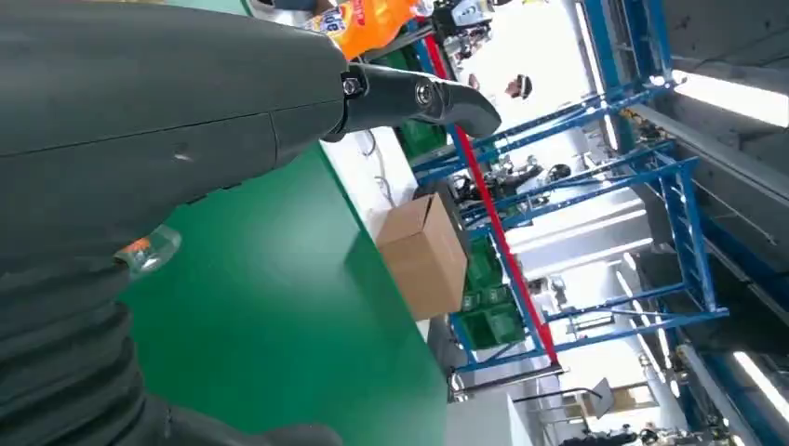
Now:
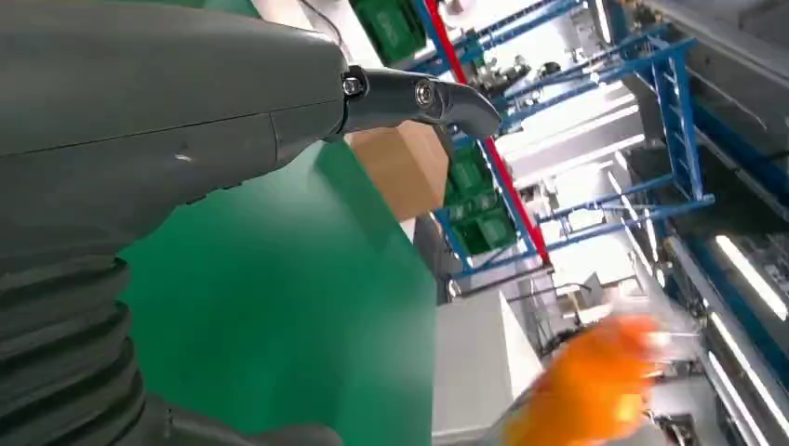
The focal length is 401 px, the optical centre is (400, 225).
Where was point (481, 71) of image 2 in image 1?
[495, 167]
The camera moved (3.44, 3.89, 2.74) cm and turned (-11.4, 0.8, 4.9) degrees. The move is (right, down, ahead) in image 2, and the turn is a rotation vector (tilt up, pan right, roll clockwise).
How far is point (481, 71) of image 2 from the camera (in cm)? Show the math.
Same point in image 1: (495, 167)
Lens distortion: small
Without the rotation = (495, 167) rotated by (11.4, -0.8, -4.9) degrees = (485, 74)
Parallax in x = 485 − 481 = 4 px, too small to triangulate
Estimated depth ≈ 371.9 cm
